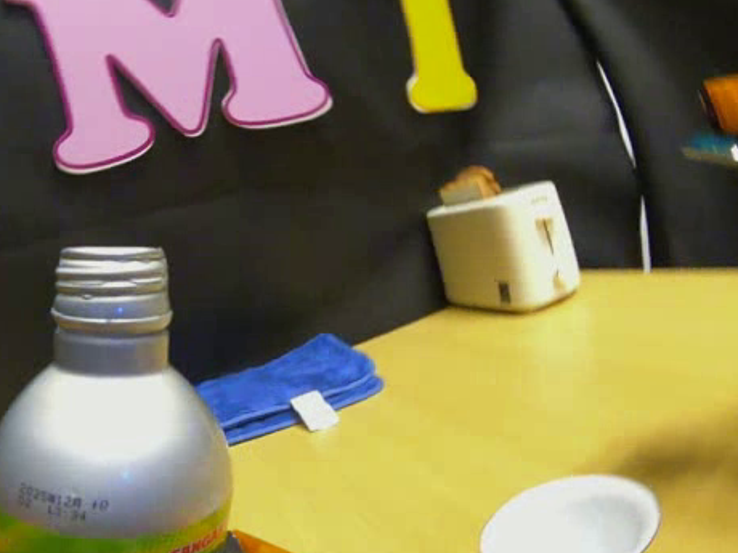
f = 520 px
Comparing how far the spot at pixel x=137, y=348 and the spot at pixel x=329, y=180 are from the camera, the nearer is the spot at pixel x=137, y=348.
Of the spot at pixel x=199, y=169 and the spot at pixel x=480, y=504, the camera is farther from the spot at pixel x=199, y=169.
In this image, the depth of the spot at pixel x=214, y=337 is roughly 58.0 centimetres.
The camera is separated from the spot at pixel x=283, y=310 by 62.6 centimetres.
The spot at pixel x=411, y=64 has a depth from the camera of 70.0 centimetres.
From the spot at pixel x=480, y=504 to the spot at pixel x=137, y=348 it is 26.5 centimetres.
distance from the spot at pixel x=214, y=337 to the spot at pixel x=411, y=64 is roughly 51.6 centimetres
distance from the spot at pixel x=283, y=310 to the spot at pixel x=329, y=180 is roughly 19.3 centimetres
